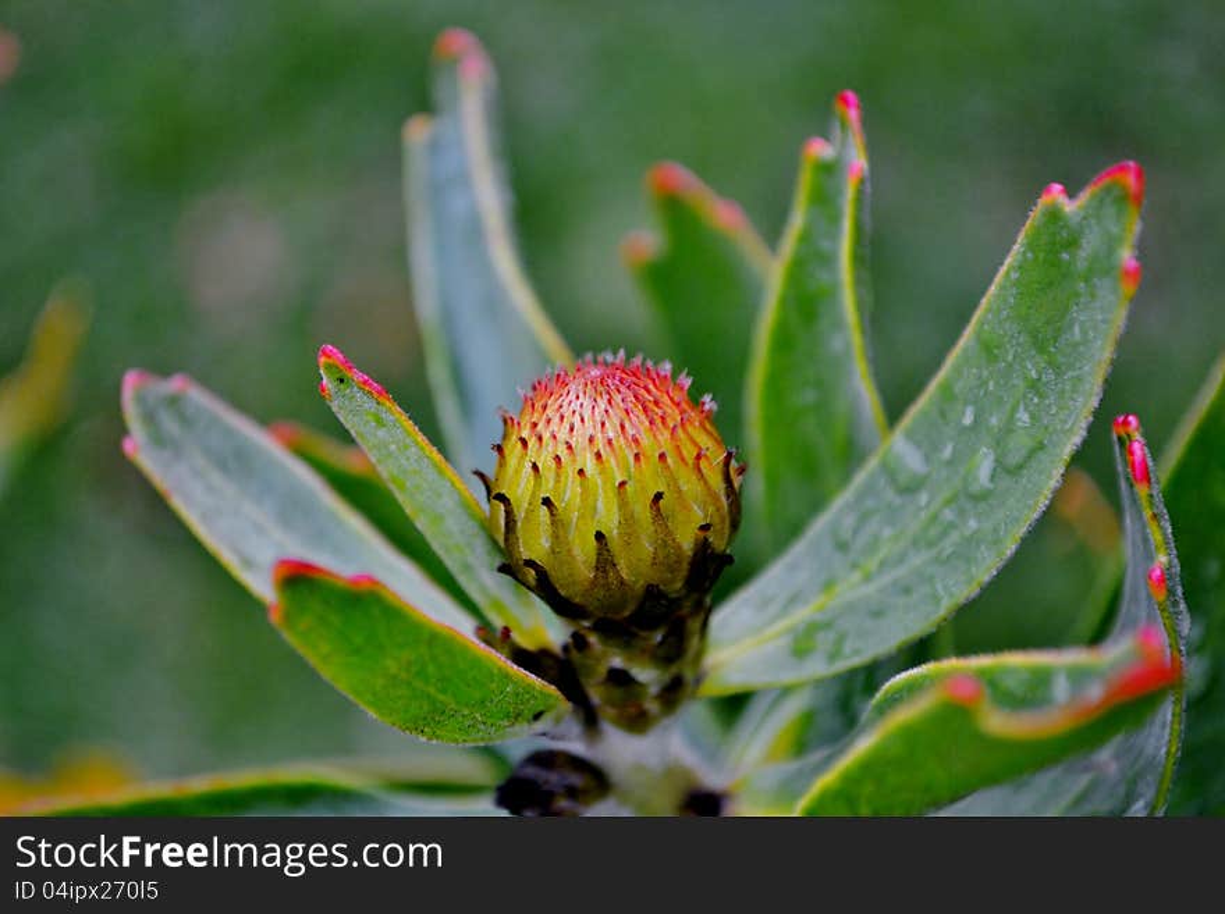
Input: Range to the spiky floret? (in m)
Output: 0.260 metres
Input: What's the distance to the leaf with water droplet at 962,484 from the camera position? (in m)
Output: 0.263 metres
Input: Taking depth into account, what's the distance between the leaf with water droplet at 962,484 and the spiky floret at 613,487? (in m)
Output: 0.043 metres
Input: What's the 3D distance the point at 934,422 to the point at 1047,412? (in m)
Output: 0.021 metres
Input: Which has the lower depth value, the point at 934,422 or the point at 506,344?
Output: The point at 934,422
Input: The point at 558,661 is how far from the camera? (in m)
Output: 0.279 metres
